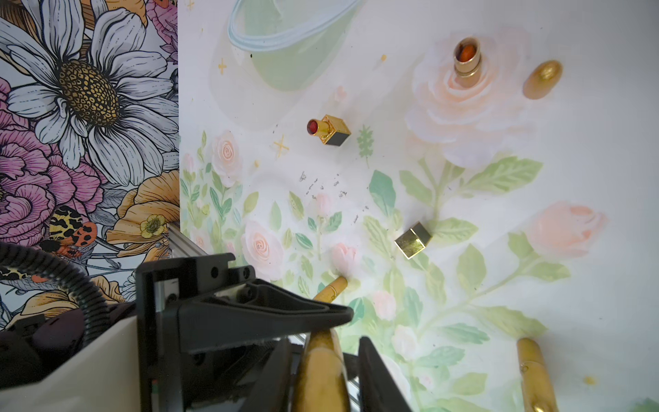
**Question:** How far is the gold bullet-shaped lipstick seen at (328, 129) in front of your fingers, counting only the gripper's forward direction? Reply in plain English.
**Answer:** Something like 210 millimeters.

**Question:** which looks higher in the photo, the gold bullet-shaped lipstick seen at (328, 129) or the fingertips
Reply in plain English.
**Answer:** In the photo, the gold bullet-shaped lipstick seen at (328, 129) appears higher than the fingertips.

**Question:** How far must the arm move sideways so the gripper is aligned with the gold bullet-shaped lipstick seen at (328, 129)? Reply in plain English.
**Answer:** About 3 millimeters to the right.

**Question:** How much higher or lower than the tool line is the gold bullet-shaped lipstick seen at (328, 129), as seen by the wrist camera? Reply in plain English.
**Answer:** Roughly 52 millimeters up.

